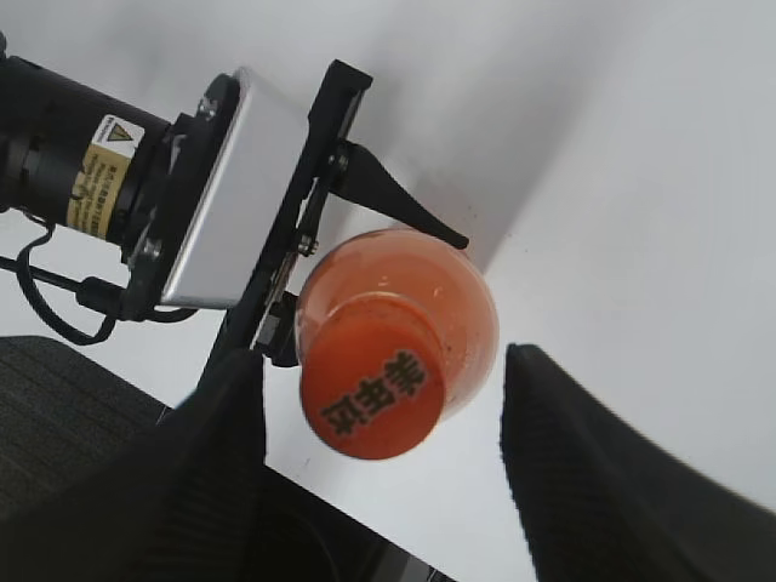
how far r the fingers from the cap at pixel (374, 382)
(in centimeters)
0.8 centimeters
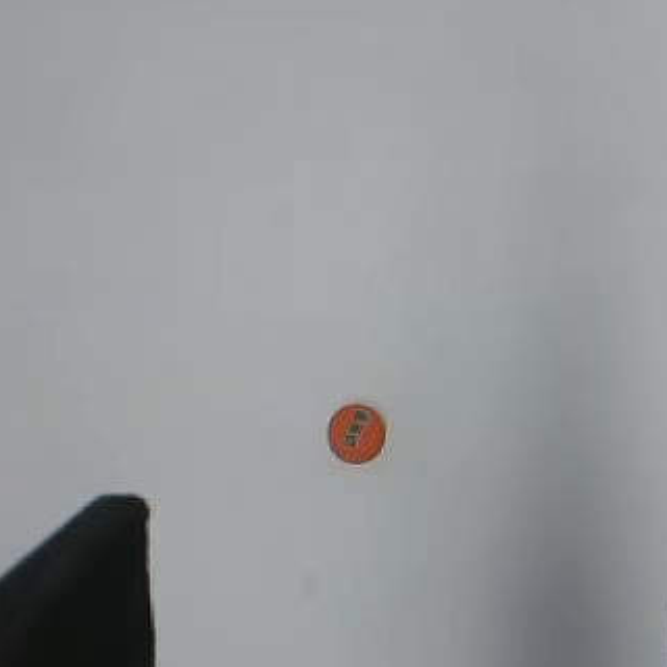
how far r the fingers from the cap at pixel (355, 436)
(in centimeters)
40.9 centimeters
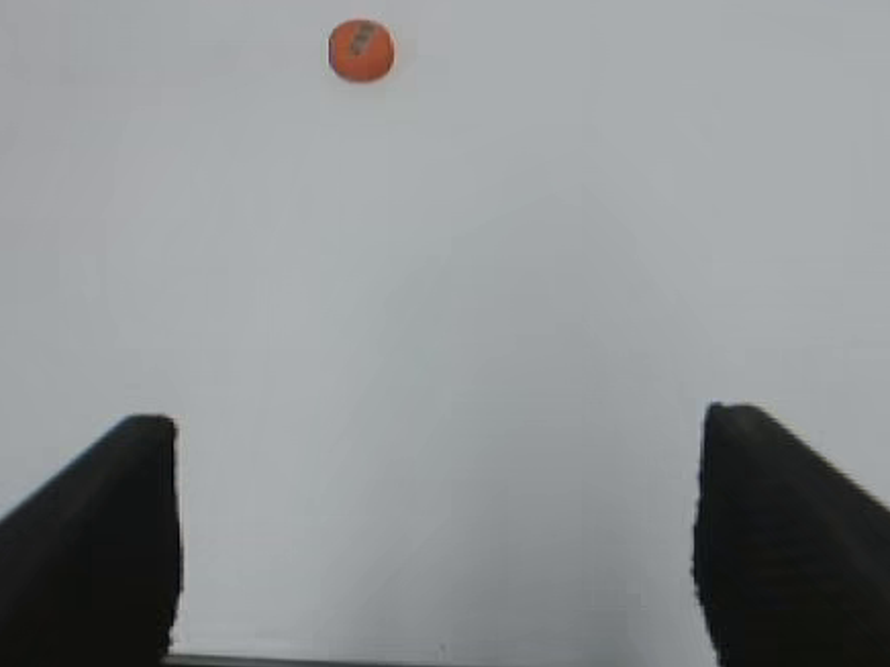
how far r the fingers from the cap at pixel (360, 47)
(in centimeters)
35.3 centimeters
